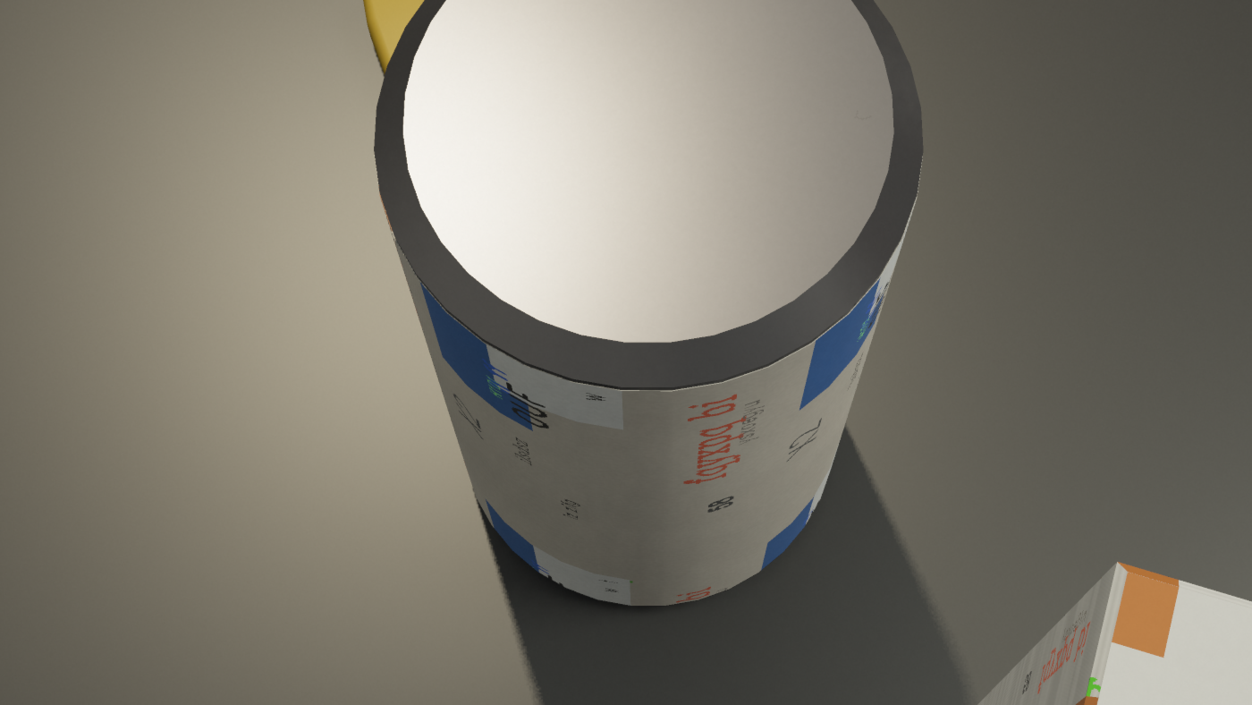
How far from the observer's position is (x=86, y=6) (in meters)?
0.366

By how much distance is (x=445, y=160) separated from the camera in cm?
21.8

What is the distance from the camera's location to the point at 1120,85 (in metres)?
0.358

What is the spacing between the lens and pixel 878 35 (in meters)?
0.225

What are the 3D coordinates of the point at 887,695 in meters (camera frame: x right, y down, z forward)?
(0.045, 0.058, 0.318)

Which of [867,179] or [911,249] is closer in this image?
[867,179]

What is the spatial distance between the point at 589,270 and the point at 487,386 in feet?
0.089

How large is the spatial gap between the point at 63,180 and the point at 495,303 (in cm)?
17.0

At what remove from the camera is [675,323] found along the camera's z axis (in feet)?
0.692

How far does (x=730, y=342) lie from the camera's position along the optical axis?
0.693 feet

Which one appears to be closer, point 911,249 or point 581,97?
point 581,97

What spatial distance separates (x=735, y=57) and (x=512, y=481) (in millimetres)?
78

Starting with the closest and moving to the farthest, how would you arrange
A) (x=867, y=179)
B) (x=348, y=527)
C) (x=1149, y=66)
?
(x=867, y=179) → (x=348, y=527) → (x=1149, y=66)

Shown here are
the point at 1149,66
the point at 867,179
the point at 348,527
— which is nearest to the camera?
the point at 867,179

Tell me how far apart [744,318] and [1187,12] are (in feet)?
0.624

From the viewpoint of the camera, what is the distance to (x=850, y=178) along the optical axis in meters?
0.217

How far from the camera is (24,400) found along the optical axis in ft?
1.109

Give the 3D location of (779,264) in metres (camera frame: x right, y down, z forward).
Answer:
(0.018, -0.010, 0.213)

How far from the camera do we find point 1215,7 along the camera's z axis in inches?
14.31

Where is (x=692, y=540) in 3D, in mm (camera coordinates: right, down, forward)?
(10, 28, 280)

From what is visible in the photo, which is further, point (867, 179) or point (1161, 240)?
point (1161, 240)

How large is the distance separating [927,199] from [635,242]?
0.147 m

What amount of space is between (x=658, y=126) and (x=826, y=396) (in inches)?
1.84
